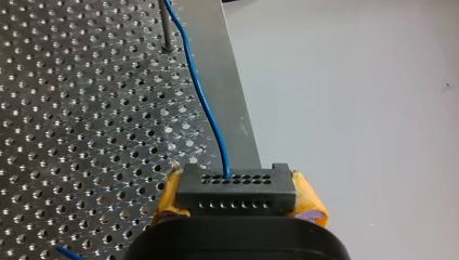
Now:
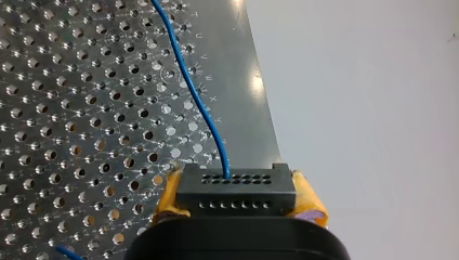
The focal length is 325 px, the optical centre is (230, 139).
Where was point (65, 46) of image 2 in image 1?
[101, 150]
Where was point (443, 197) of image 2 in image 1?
out of view
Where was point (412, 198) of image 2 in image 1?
out of view
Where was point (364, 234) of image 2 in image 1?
out of view
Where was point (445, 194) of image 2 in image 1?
out of view
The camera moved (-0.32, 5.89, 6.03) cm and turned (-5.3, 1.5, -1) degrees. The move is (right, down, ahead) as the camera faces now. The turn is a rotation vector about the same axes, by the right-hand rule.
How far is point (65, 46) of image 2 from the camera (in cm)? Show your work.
Same point in image 1: (101, 150)
Lens distortion: small
Without the rotation = (101, 150) rotated by (5.3, -1.5, 1) degrees = (91, 118)
Shift in y = 118 - 46 = 72 px
Pixels from centre = 118 - 139 = -21 px
Depth = (focal length · move down - pixels from centre · move ahead) / shift = (325 · 5.89 - (-21) · 6.03) / 72 = (1914.25 - (-126.63)) / 72 = 2040.88 / 72 = 28.3 cm
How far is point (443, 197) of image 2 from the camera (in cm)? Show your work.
Same point in image 1: out of view, so can't triangulate
Estimated depth ≈ 32.1 cm
